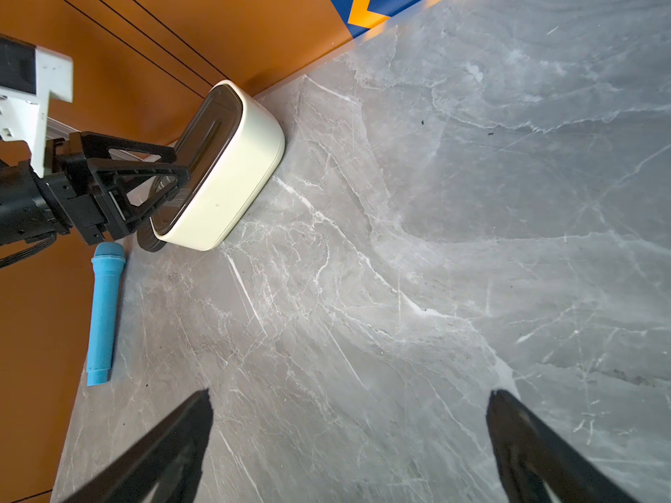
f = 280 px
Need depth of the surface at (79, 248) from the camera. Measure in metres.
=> I'd estimate 0.622m.
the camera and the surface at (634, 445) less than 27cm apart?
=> Yes
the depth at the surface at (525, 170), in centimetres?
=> Estimated at 20.7cm.
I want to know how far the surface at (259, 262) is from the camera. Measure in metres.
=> Maybe 0.356m.
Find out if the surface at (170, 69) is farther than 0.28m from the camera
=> Yes
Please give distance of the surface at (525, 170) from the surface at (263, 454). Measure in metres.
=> 0.337m
